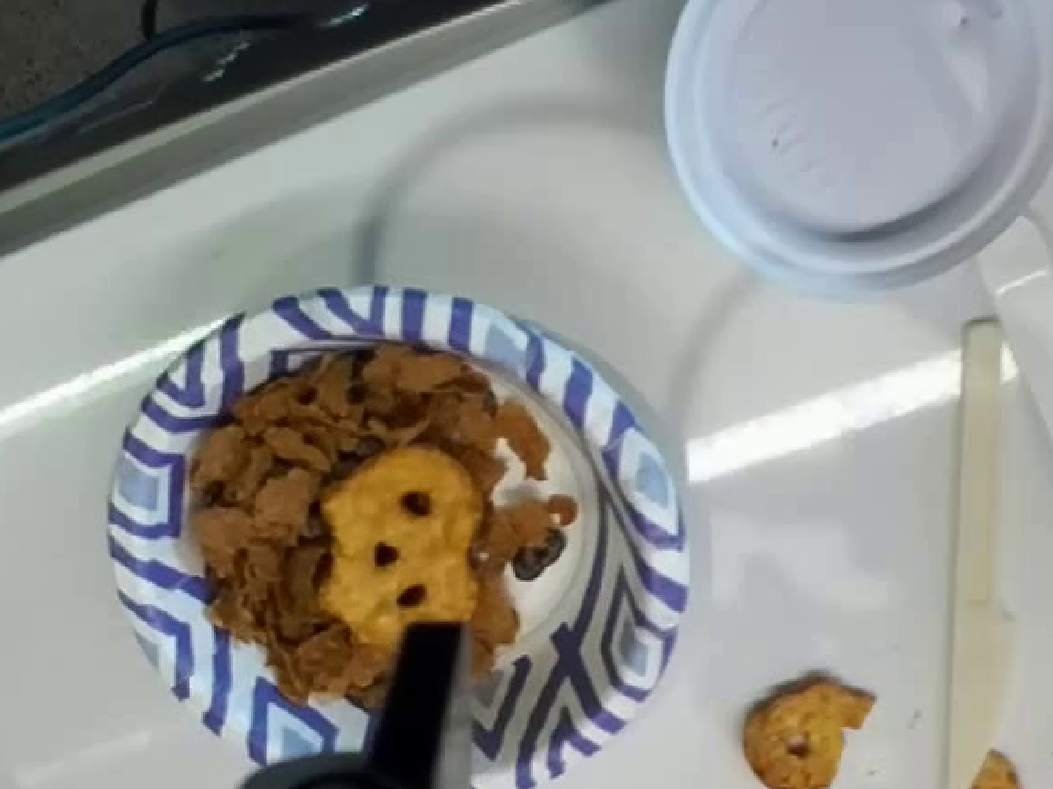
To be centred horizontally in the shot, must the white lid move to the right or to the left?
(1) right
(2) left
2
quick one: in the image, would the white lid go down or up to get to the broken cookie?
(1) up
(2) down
2
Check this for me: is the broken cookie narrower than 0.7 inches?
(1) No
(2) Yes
1
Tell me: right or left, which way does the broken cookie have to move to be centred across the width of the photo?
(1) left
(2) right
1
